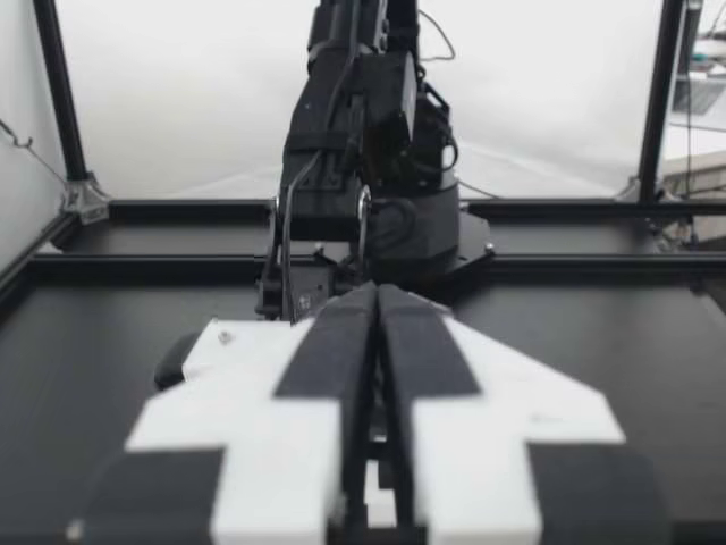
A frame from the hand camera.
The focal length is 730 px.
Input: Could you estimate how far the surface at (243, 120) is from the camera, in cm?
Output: About 98 centimeters
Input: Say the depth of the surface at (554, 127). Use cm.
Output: About 97 centimeters
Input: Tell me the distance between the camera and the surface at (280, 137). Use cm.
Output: About 100 centimeters
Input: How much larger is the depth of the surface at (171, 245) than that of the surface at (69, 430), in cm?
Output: About 30 centimeters
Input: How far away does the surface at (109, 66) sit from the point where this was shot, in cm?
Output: About 90 centimeters
